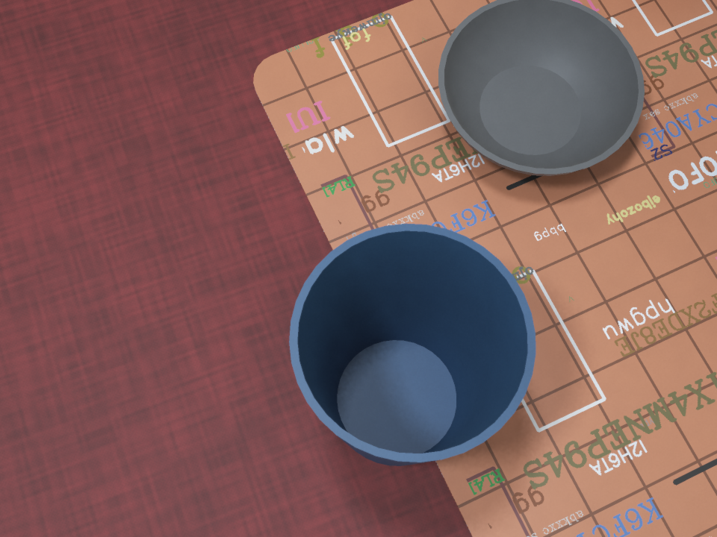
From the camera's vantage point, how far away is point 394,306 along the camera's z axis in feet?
1.337

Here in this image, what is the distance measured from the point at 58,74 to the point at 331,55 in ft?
0.483

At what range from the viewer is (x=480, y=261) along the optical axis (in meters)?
0.347

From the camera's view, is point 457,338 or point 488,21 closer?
point 457,338

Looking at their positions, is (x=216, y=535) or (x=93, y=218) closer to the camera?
(x=216, y=535)

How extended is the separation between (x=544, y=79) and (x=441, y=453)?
0.251m

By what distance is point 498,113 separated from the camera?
1.594ft

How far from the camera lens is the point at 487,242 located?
1.527 ft

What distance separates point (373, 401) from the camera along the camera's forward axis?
433 millimetres

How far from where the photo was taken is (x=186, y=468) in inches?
16.79

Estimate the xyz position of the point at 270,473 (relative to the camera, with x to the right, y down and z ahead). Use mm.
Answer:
(-41, 95, 426)

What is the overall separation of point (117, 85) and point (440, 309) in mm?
223

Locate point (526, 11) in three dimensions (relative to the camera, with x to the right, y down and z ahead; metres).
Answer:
(0.088, -0.135, 0.482)

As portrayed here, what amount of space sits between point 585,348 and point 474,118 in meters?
0.132

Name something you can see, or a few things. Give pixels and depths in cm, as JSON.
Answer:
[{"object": "cup", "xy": [412, 344], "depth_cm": 44.3}]

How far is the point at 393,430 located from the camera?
429 mm

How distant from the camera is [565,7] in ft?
1.566

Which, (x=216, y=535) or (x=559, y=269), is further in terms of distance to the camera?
(x=559, y=269)
